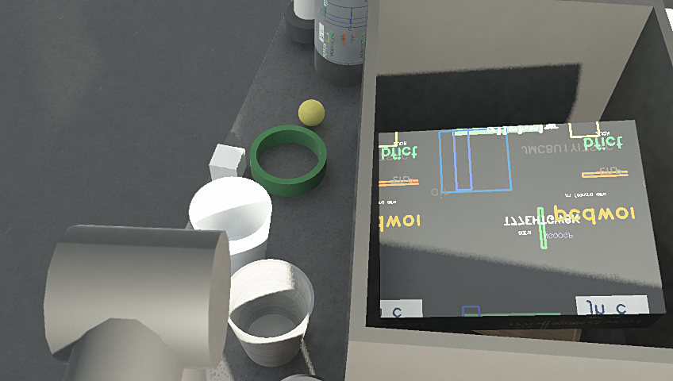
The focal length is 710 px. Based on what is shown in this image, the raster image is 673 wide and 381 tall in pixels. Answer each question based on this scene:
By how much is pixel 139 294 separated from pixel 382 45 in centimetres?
48.8

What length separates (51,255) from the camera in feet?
5.14

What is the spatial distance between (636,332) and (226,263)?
46.9 centimetres

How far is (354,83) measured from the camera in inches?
37.11

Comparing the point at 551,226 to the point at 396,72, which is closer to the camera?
the point at 551,226

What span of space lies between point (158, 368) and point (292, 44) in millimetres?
694

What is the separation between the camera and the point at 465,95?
32.89 inches

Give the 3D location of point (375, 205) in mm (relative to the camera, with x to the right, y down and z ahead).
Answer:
(46, 17, 827)

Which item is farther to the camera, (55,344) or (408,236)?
(408,236)

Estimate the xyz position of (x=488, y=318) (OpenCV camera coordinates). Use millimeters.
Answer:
(128, 108, 599)

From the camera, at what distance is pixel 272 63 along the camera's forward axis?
969 mm

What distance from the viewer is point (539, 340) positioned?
49.3cm

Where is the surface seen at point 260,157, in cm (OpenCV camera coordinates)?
(-9.3, -4.0, 87.0)

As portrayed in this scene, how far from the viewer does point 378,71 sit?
32.00 inches

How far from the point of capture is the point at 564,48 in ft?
2.52

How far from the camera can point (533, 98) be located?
83.1cm

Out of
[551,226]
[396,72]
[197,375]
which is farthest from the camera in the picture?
[396,72]

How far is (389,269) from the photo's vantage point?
618 mm

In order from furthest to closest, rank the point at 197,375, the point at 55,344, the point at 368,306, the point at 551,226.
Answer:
the point at 368,306 > the point at 551,226 > the point at 197,375 > the point at 55,344

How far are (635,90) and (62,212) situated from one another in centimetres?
130.8

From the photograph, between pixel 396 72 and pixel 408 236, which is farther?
pixel 396 72

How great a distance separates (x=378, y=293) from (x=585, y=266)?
236 millimetres

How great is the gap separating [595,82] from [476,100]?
0.440ft
